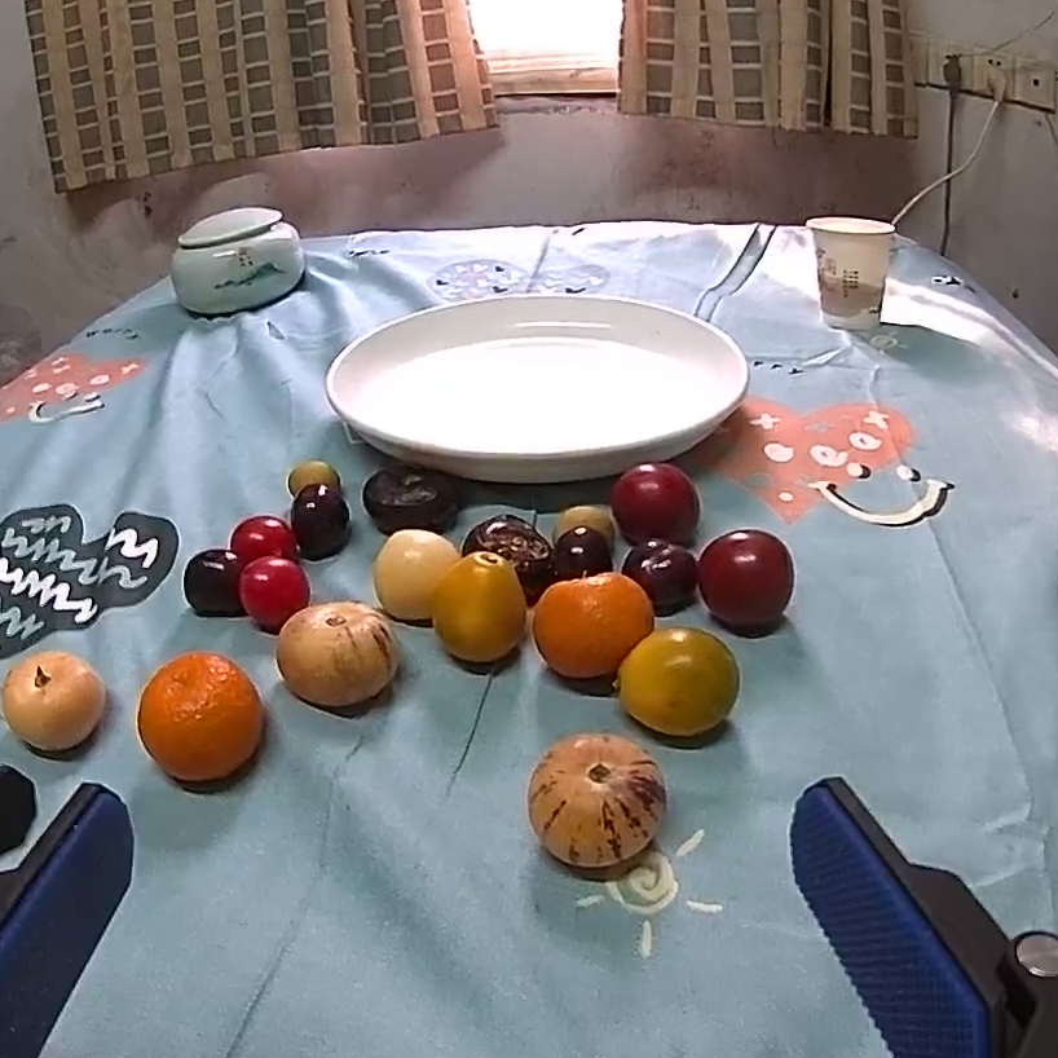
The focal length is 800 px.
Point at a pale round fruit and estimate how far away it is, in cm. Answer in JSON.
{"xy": [335, 655], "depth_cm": 28.5}
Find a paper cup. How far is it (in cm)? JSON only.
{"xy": [852, 252], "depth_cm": 53.0}
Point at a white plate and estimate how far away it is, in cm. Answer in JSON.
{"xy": [501, 386], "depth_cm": 51.4}
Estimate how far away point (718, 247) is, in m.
0.739
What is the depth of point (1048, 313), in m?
1.116
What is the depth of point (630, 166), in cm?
119.7
